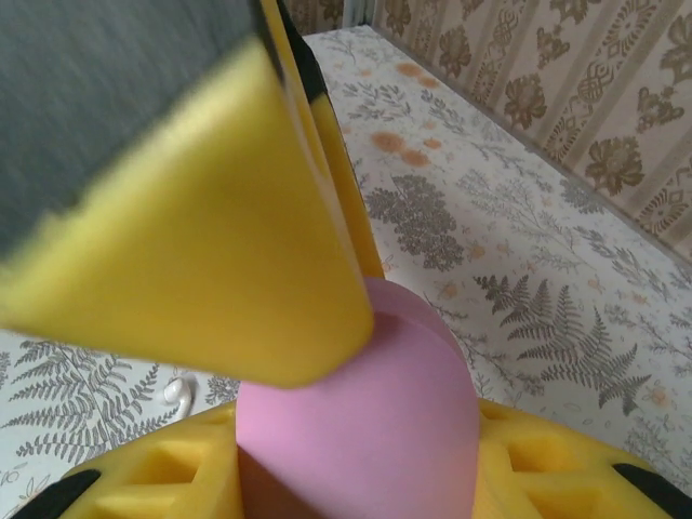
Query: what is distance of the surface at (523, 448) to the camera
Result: 3 in
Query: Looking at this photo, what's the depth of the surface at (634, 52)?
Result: 17 in
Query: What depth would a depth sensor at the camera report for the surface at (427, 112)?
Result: 22 in
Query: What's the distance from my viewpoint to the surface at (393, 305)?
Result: 3 in
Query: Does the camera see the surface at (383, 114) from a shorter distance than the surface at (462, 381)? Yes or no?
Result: no
